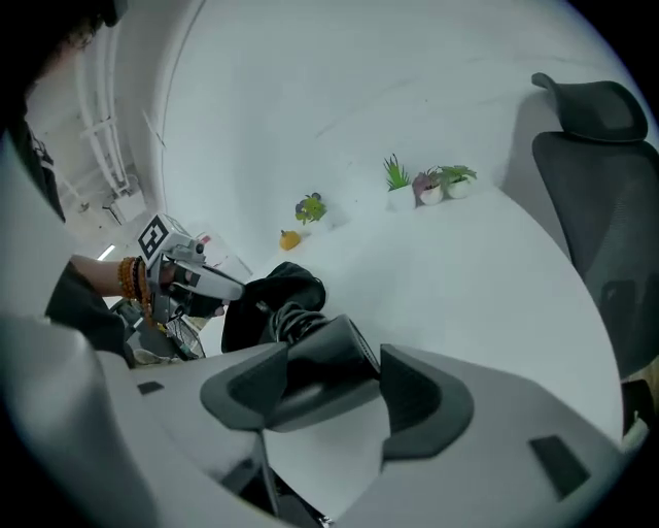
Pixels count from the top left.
[request] What's the range from the camera to the spot at x=202, y=270 (cm)?
[reply] ~18cm
[request] For this photo, is the spot at x=388, y=294 or the spot at x=265, y=228 closer to the camera?
[reply] the spot at x=388, y=294
[request] Check whether the spot at x=220, y=157 lies at a greater depth than the spot at x=437, y=146.
[reply] yep
[request] Give me the depth of the spot at x=257, y=185. (in cm)
[reply] ~65cm
